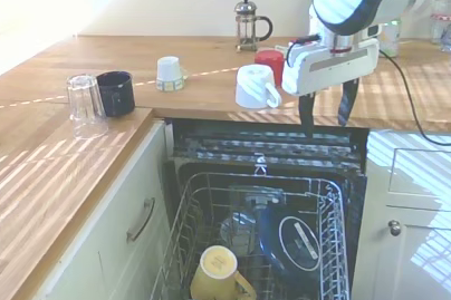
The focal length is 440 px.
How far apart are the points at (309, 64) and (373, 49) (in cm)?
14.4
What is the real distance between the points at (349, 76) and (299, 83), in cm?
11.7
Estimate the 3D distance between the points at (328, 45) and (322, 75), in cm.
5.5
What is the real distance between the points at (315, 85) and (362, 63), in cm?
11.1
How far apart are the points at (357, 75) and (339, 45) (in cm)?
10.5
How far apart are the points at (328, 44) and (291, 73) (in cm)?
7.6
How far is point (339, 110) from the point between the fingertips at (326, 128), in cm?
4.6
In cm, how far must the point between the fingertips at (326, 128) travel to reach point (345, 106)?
5.5
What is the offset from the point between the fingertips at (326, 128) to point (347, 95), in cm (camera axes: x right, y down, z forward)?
3.5, -6.3, -1.4
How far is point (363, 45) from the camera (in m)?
0.766
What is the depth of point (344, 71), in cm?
78.0
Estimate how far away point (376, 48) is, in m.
0.793
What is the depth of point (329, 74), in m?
0.765
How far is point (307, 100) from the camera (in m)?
0.770
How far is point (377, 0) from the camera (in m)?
0.562
